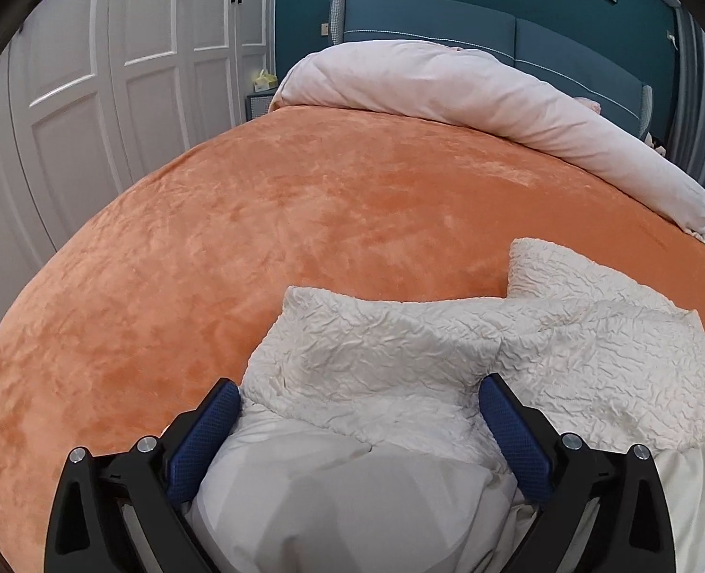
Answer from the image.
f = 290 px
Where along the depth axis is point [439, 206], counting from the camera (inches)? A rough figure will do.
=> 11 inches
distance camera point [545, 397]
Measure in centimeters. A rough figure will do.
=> 10 centimeters
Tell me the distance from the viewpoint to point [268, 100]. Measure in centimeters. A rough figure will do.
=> 132 centimeters
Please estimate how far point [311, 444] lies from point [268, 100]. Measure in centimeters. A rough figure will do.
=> 170 centimeters
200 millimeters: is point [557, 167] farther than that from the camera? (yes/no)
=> yes
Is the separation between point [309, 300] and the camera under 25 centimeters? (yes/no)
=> yes
